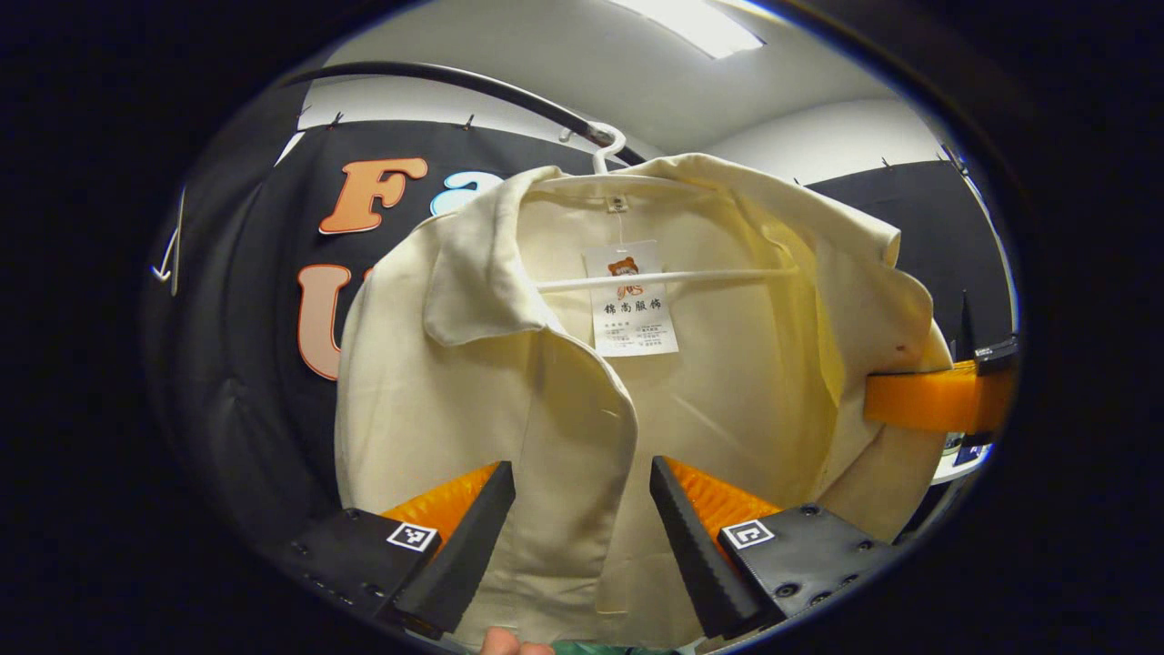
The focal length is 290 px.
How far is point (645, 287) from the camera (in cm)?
19.7
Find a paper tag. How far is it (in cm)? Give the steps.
Location: (628, 306)
Endpoints: (592, 304), (663, 296)
Apparent span = sqrt((663 - 592)^2 + (304 - 296)^2) = 71 px
True span: about 5.0 cm
Depth = focal length * true span / apparent span = 290 * 5.0 / 71 = 20.4 cm
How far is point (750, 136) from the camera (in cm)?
161.0
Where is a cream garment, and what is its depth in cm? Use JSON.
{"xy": [478, 385], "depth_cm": 17.9}
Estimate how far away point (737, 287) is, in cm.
19.3
